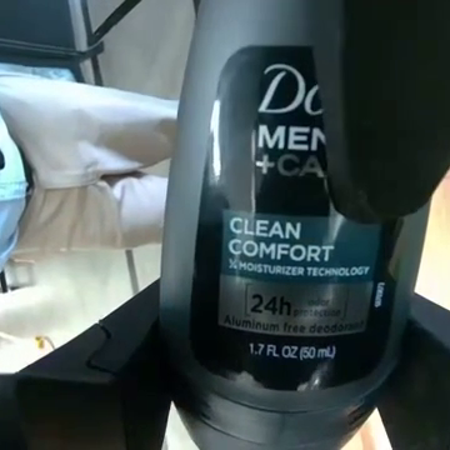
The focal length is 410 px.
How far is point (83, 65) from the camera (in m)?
2.35
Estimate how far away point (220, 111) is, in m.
0.06
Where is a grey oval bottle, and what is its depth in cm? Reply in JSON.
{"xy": [289, 279], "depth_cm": 5.8}
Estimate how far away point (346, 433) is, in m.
0.07
